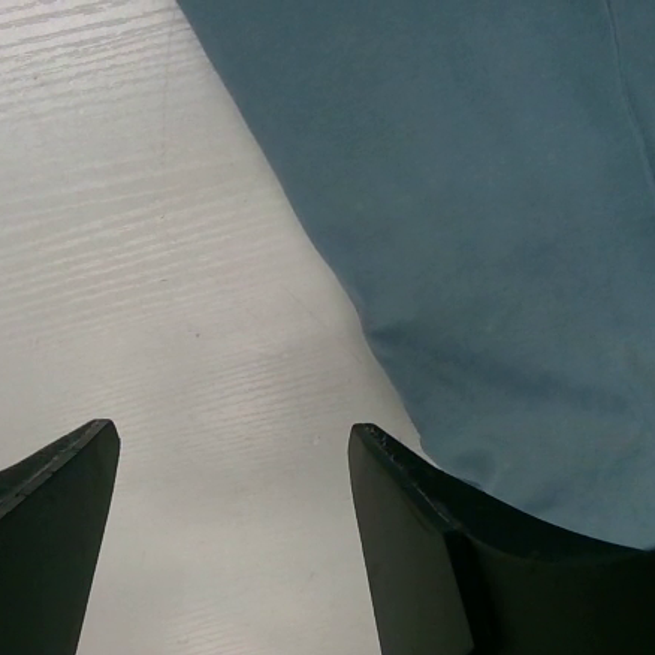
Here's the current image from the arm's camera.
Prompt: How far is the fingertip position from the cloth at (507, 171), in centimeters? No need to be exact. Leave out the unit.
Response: 16

